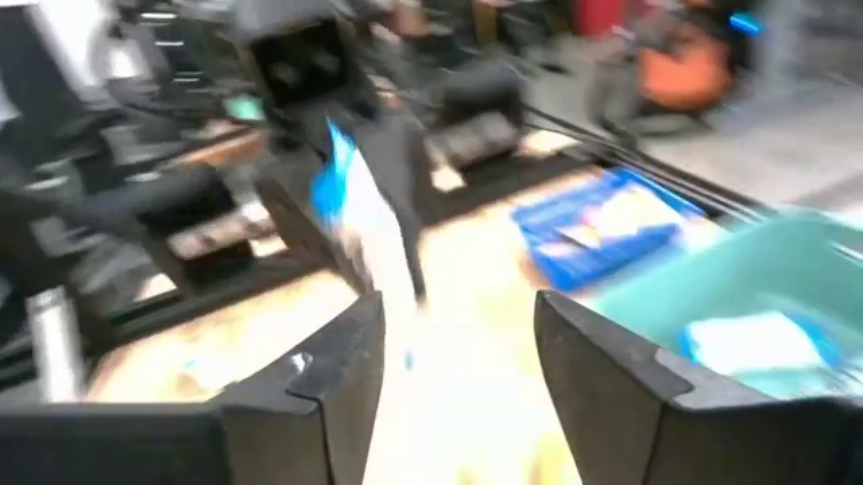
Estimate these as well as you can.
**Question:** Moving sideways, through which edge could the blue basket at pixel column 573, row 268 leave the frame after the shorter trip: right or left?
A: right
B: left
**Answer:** A: right

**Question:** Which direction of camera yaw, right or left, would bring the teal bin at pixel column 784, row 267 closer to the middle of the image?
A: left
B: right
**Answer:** B: right

